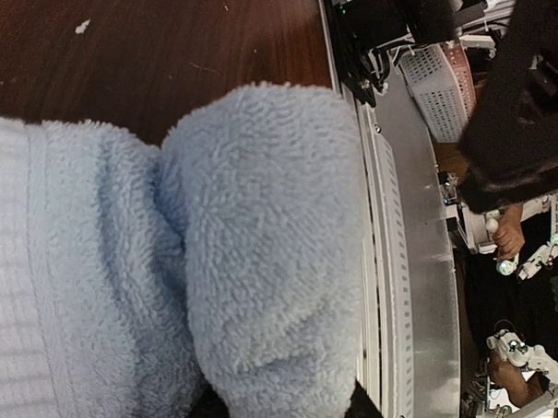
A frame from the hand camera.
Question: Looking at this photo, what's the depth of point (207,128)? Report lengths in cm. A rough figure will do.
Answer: 6cm

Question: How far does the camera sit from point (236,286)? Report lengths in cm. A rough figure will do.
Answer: 6cm

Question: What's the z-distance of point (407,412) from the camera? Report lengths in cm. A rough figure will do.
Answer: 23cm

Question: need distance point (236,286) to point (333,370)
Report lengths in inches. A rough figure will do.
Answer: 1in

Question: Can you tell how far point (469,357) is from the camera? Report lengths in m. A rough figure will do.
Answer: 0.69m

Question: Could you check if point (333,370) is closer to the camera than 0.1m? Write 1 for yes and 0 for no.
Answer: 1

